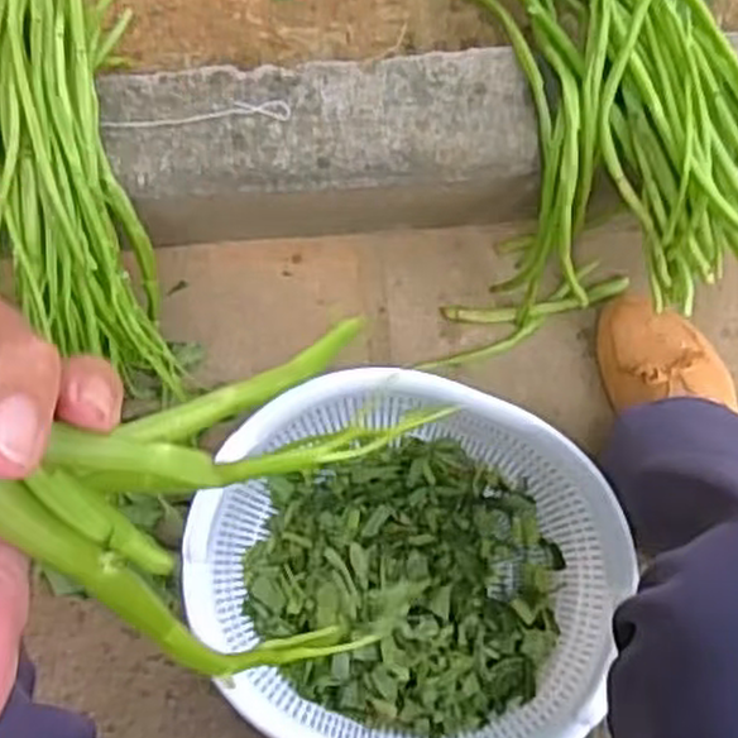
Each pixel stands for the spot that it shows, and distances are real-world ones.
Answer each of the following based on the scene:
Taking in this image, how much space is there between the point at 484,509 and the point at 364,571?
0.113 meters

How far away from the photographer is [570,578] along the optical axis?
76.6 centimetres

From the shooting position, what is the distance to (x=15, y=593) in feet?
0.661

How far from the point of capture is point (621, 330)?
0.788 meters

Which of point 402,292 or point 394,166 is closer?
point 394,166

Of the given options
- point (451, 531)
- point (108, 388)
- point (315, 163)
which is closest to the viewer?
point (108, 388)

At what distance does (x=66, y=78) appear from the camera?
65.0 cm

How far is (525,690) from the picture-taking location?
74.1 centimetres

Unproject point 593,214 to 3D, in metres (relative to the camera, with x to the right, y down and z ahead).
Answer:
(0.174, -0.120, 0.750)

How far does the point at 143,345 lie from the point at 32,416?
0.546 m

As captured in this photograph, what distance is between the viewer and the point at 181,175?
70.2 cm

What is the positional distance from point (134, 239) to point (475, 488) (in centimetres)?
33.5

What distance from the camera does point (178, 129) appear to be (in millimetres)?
705

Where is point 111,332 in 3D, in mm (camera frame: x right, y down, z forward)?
(-189, -26, 699)

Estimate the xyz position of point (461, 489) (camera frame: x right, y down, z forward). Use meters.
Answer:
(0.076, 0.099, 0.781)

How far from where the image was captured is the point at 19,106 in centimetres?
63.8

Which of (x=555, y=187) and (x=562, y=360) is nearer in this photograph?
(x=555, y=187)

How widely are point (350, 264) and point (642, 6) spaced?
31.2cm

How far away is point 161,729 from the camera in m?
0.762

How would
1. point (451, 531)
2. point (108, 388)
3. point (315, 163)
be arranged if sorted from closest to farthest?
point (108, 388) → point (315, 163) → point (451, 531)

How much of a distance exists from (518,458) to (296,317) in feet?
0.740
